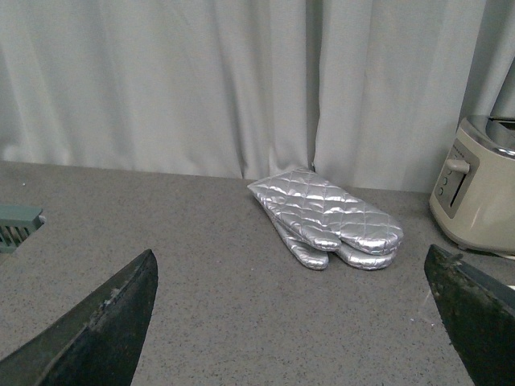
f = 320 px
Q: Give me a length estimate for the mitts. Measure in m.
A: 0.281 metres.
Q: What's the z-distance of the mitts from the camera in m?
A: 0.548 metres.
